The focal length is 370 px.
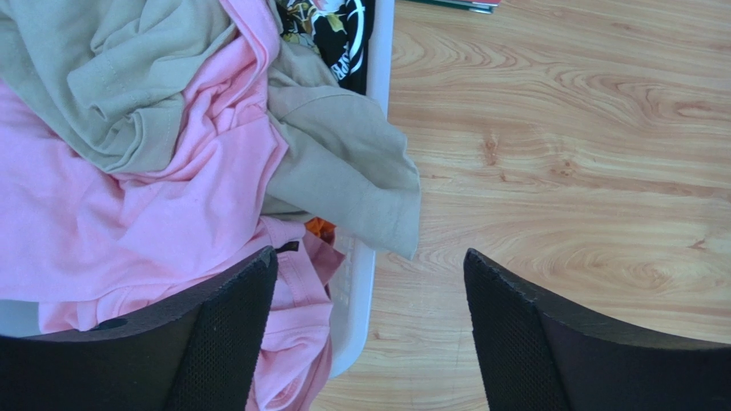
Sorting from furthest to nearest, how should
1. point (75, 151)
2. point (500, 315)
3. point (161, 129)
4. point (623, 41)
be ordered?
1. point (623, 41)
2. point (75, 151)
3. point (161, 129)
4. point (500, 315)

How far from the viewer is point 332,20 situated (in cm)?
23.4

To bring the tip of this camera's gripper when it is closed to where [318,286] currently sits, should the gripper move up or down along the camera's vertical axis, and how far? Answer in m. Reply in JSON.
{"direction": "down", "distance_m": 0.035}

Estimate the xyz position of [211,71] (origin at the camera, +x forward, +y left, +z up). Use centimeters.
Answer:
(21.2, 9.2, 8.0)

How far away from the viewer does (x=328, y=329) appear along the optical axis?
24.3cm

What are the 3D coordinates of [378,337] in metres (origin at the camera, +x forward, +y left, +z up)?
(0.368, -0.008, -0.127)

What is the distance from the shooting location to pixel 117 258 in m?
0.21

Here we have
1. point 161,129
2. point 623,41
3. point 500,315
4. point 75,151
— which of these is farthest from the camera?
point 623,41

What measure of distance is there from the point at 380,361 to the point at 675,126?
0.43 m

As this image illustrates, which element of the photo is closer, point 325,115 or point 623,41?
point 325,115

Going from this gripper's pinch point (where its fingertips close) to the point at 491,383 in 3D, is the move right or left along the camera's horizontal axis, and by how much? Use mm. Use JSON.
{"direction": "right", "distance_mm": 38}

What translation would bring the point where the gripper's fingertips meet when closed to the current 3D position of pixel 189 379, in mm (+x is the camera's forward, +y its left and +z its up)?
(-71, 38, -17)

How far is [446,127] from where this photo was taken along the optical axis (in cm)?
37.9

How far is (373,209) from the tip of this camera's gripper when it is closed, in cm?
8.4

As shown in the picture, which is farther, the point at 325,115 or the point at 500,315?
the point at 325,115

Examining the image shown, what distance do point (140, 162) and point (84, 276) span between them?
0.255 ft

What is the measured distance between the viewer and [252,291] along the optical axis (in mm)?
119

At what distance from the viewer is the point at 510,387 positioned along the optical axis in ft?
0.32

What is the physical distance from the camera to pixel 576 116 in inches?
15.90

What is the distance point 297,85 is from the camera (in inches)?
9.44

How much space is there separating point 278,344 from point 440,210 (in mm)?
211

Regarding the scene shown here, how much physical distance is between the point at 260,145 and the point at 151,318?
0.529 feet

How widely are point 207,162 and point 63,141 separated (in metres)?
0.09

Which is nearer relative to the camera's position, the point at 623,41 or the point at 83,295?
the point at 83,295

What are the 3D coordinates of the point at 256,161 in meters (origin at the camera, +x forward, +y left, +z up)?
(0.222, 0.069, 0.028)

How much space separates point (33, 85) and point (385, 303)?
1.011 ft

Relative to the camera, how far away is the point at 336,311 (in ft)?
0.87
